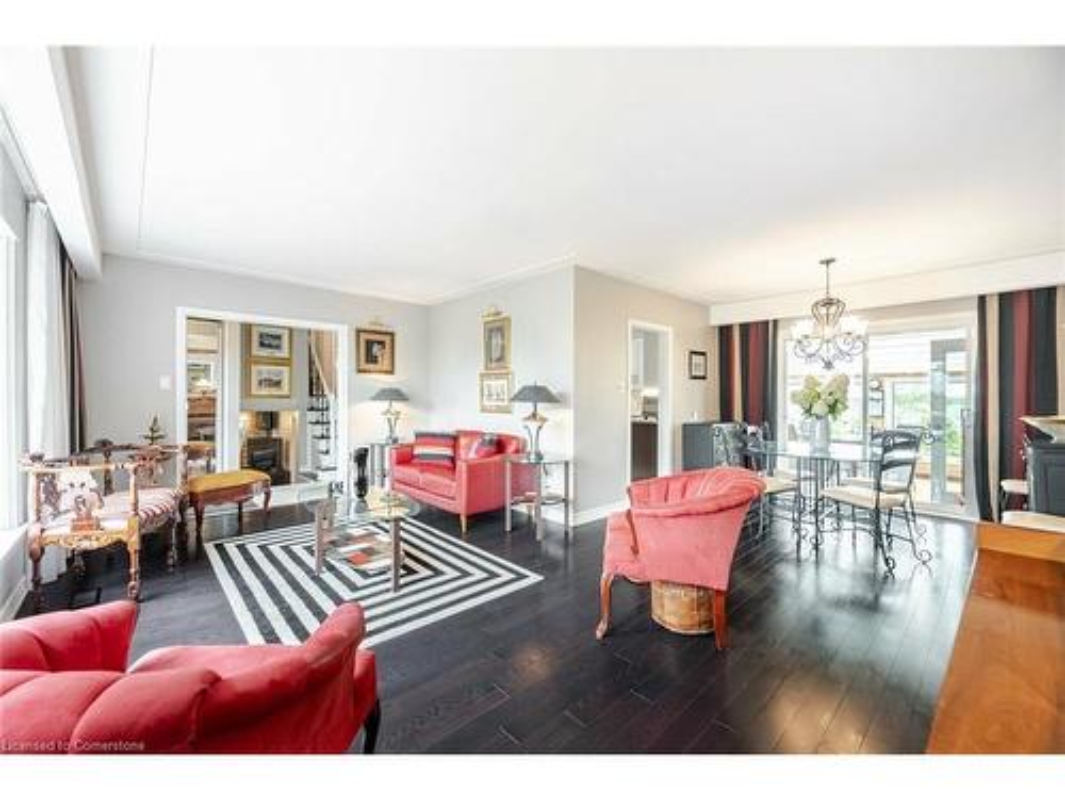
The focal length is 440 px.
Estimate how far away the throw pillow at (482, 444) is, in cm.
458.0
